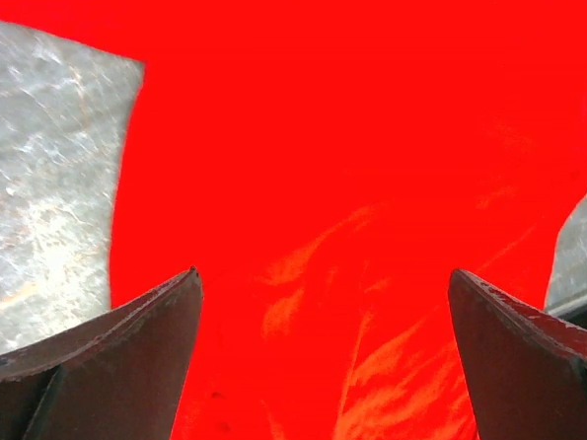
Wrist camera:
**What's the difference between how far the spot at pixel (299,57) is and how far the spot at pixel (500,389) is from the camera (cm)? Just the number.**
24

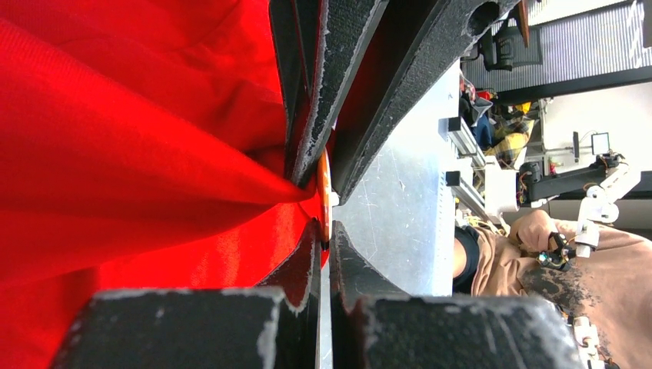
**What's the difference between how far the spot at pixel (517,257) is and how far the spot at pixel (124,214) is from the camera (cm)? Just the number.**
82

